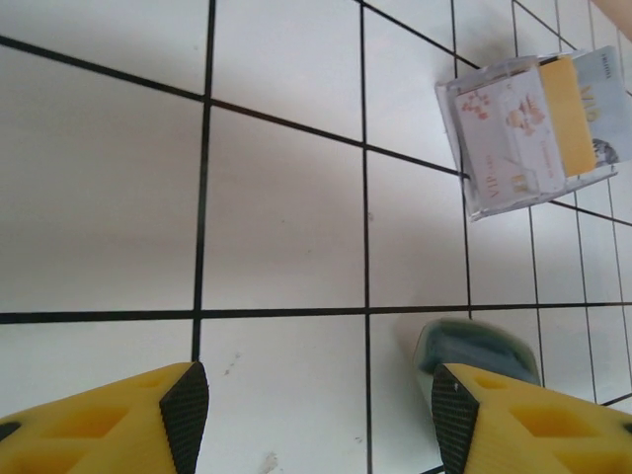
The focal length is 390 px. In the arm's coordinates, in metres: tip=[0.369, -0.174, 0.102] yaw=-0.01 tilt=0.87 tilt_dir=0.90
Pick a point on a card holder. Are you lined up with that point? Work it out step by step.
Card holder: pixel (513, 133)
Where the gripper would land if it went straight down: (190, 351)
Error right in the picture ≈ 0.210 m
Error up in the picture ≈ 0.143 m
Picture right, in the arm's axes = (cos(yaw), sin(yaw)) = (cos(-0.01), sin(-0.01)) = (1.000, -0.010)
Picture up, in the arm's axes = (-sin(yaw), cos(yaw)) = (0.010, 1.000)
Move = error right × picture right + error up × picture up = 0.210 × (1.000, -0.010) + 0.143 × (0.010, 1.000) = (0.211, 0.141) m
Target = tip + move = (0.369, -0.174) + (0.211, 0.141) = (0.580, -0.033) m
Length of the move = √(0.211² + 0.141²) = 0.254 m
Lined up (within 0.02 m)? 0.254 ≥ 0.02, so no
